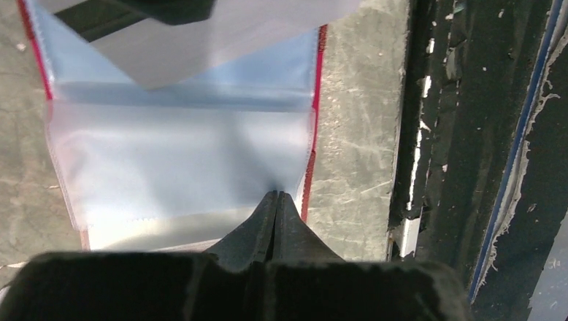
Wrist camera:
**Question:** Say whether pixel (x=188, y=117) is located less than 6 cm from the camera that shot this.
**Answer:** no

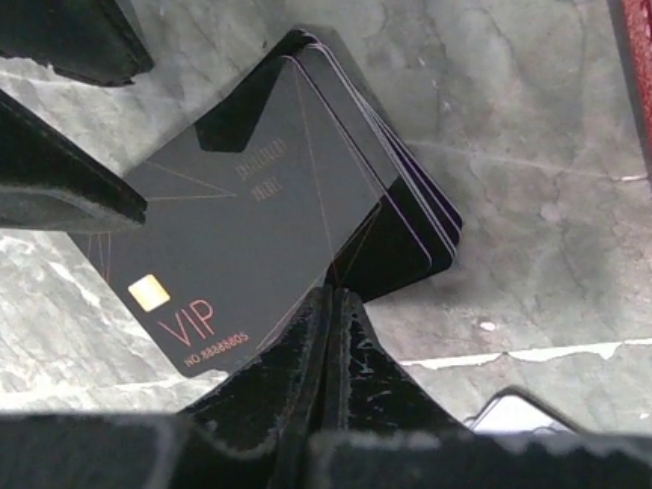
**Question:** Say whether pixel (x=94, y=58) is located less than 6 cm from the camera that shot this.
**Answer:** no

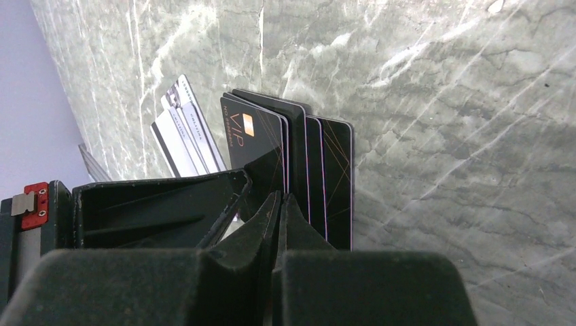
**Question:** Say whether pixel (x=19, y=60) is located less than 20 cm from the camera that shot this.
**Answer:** no

